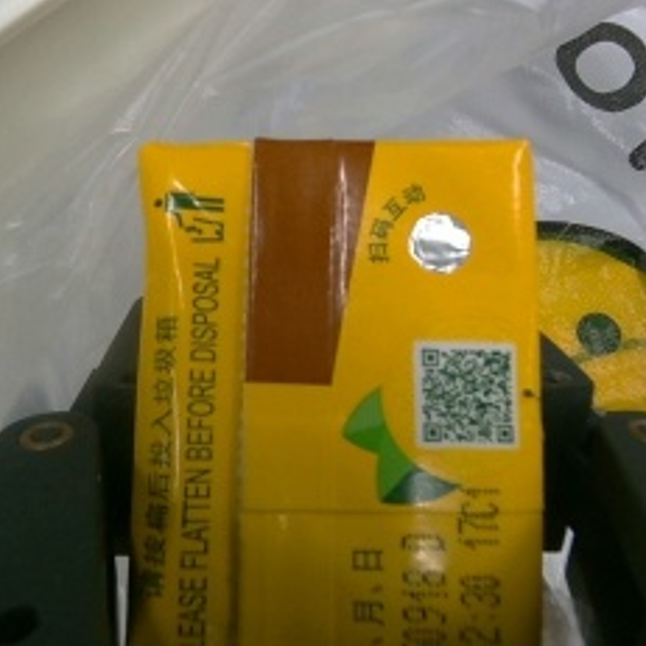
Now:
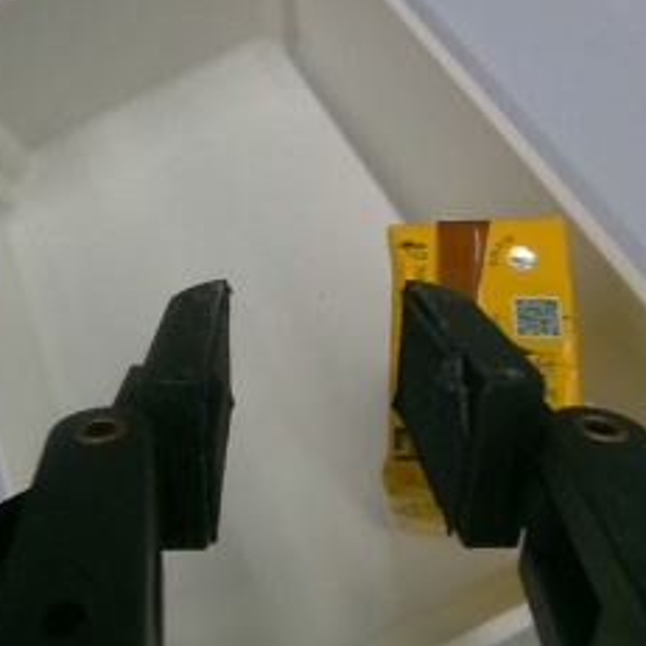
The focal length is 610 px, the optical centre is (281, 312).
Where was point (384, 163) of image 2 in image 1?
out of view
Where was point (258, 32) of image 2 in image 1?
out of view
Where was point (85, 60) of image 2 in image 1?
out of view
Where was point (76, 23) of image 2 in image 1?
out of view
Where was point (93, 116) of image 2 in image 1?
out of view
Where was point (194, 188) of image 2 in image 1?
out of view
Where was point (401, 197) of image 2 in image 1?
out of view
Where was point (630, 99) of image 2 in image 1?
out of view
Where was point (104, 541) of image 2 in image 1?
on the gripper
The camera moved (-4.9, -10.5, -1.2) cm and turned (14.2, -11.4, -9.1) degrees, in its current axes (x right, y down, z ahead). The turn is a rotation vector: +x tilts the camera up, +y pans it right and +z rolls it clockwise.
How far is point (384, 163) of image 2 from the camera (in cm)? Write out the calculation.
In image 1: out of view, so can't triangulate
Depth by eye ~ 27.1 cm
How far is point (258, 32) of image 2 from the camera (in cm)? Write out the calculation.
In image 1: out of view, so can't triangulate
Depth by eye ~ 31.7 cm
